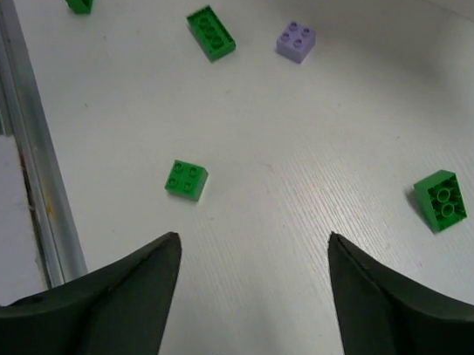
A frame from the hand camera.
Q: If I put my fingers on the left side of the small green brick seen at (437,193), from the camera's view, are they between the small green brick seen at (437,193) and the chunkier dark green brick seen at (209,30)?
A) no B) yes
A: B) yes
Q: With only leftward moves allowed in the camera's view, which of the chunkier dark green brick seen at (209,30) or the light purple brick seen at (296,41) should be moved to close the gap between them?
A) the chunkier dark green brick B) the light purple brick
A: B) the light purple brick
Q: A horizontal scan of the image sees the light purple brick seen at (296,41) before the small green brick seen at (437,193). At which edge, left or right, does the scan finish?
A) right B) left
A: A) right
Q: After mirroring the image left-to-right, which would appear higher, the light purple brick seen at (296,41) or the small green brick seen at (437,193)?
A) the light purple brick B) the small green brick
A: A) the light purple brick
